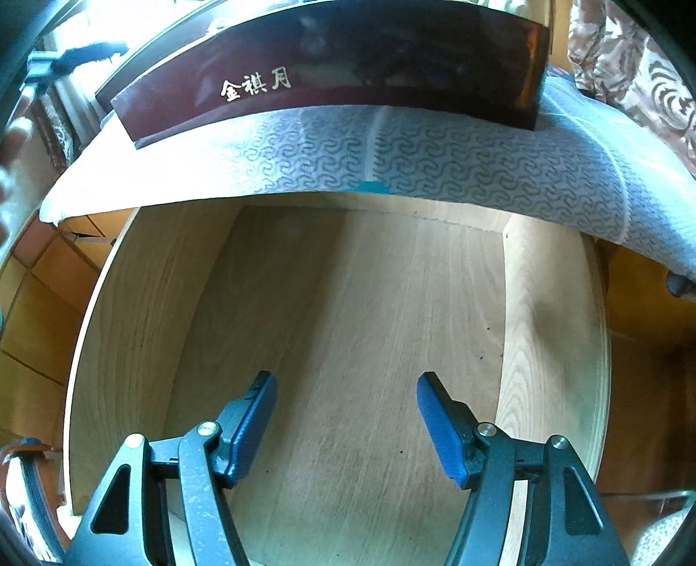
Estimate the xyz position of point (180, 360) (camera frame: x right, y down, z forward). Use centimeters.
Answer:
(-17.9, 6.0, 24.2)

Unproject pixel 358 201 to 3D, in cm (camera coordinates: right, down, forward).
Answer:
(1.1, -10.8, 26.9)

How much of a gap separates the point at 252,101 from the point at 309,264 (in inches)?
6.59

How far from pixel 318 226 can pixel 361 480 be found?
9.57 inches

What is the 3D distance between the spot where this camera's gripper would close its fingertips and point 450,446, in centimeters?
6.5

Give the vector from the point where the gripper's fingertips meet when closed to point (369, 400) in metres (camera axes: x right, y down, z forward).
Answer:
(0.016, 0.038, 0.068)

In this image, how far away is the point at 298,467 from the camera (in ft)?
0.602

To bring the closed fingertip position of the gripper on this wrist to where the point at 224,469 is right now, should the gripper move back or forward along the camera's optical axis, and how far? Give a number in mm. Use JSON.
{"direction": "back", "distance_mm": 69}

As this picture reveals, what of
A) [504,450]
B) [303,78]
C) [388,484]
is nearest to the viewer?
[504,450]

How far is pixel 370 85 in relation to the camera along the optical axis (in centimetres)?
8.6

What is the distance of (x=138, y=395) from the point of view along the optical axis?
0.611 ft

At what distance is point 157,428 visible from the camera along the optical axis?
210 mm

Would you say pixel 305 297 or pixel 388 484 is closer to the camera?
pixel 388 484

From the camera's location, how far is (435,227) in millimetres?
249

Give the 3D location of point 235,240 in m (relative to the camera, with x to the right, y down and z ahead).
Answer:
(-0.133, -0.075, 0.291)

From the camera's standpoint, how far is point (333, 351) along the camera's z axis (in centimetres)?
21.8

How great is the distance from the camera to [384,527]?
0.154 meters

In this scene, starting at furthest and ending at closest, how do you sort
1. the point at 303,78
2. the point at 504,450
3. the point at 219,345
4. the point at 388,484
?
the point at 219,345 → the point at 388,484 → the point at 303,78 → the point at 504,450

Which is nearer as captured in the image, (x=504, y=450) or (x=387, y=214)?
(x=504, y=450)

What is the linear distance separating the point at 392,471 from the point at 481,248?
8.37 inches

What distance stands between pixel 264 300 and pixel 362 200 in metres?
0.143

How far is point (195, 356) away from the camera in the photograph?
0.790 feet

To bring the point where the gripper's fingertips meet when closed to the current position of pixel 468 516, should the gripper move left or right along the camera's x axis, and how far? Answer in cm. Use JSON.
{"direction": "right", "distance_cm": 2.8}

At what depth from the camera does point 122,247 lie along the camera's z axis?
15.5 cm

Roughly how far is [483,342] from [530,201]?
152mm

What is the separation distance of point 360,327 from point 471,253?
0.413ft

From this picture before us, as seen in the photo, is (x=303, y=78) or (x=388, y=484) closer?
(x=303, y=78)
